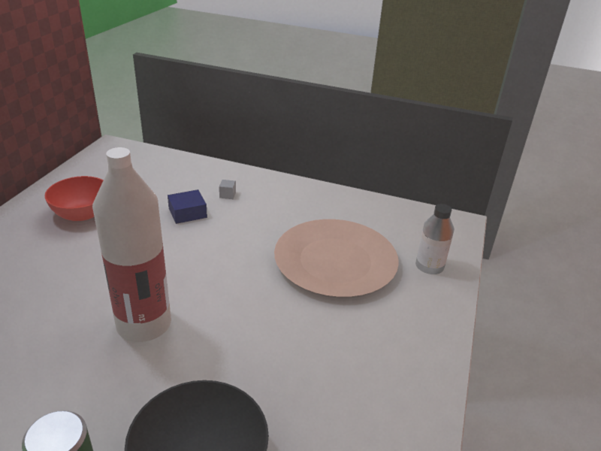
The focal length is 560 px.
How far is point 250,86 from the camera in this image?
1.446m

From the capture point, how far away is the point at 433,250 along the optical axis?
1.025 metres

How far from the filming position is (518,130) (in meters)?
2.185

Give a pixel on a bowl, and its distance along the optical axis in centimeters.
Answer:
(73, 197), 117.8 centimeters

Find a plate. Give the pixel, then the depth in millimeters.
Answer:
(336, 258), 1074 millimeters

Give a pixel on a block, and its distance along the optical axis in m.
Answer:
(187, 206), 1.139 m

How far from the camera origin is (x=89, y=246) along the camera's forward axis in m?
1.071

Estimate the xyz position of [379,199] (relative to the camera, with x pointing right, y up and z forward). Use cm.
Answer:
(17.7, 5.8, 126.3)

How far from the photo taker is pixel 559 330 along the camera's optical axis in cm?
219.9

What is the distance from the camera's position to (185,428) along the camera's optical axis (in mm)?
752

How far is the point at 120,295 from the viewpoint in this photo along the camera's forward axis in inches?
32.58

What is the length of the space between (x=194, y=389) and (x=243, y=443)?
98 millimetres

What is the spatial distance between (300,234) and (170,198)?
0.928 feet

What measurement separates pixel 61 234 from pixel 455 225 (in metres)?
0.805

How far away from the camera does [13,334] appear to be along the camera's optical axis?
34.63 inches

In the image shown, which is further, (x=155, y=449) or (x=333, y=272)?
(x=333, y=272)

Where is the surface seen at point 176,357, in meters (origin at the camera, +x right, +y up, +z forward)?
(-0.190, -0.202, 0.860)

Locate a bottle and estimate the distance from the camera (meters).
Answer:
(132, 250), 0.779 meters

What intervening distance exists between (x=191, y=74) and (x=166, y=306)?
803 millimetres

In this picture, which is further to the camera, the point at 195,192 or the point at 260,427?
the point at 195,192

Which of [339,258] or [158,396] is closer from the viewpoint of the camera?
[158,396]
